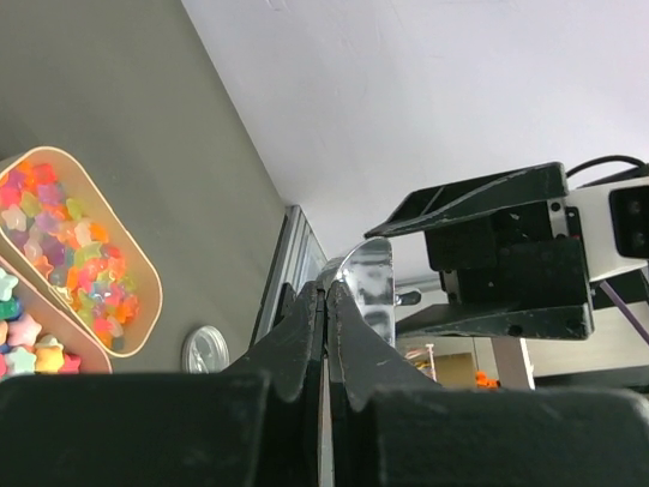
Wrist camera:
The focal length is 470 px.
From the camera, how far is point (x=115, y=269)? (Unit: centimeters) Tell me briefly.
Point (x=115, y=269) has a depth from the camera of 45cm.

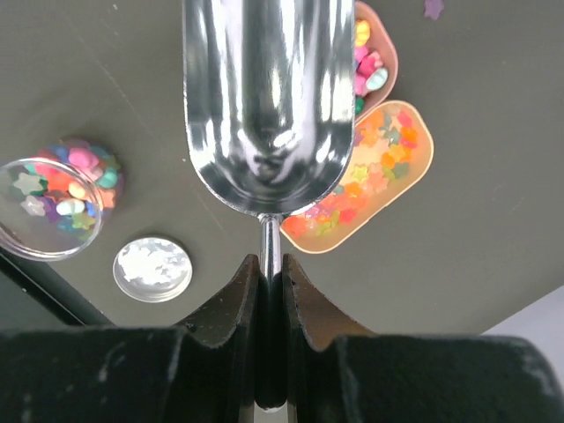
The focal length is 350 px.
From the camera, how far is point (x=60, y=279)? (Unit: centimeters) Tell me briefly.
Point (x=60, y=279) has a depth from the camera of 40cm.

